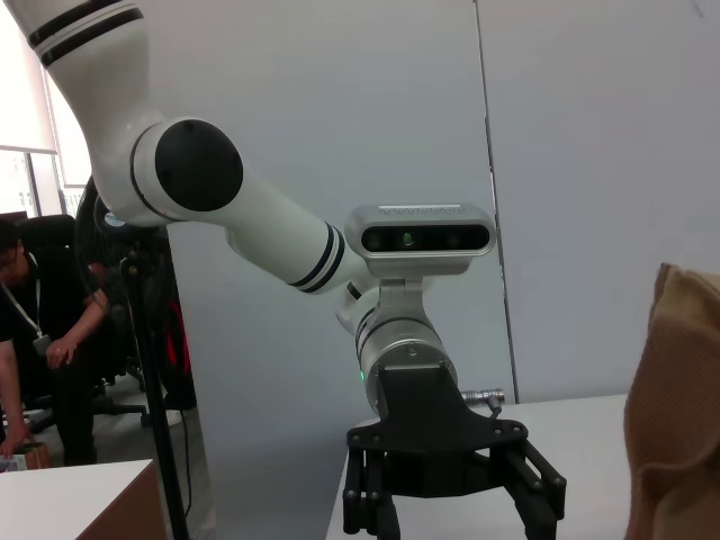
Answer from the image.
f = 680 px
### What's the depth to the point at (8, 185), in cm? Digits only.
401.0

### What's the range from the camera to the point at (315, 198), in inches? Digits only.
32.1

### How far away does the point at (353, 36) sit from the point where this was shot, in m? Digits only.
0.780

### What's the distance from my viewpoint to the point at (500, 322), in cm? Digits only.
83.2

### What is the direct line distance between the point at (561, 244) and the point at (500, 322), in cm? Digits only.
11.8

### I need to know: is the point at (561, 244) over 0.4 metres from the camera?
Yes.

